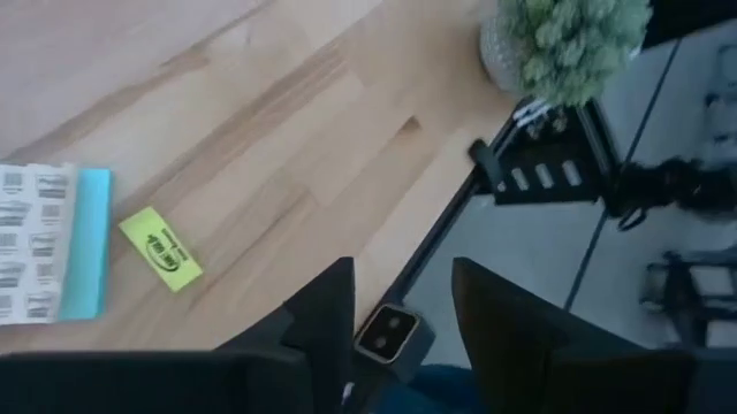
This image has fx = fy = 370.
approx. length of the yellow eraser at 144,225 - 4.8 cm
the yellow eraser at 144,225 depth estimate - 21.0 cm
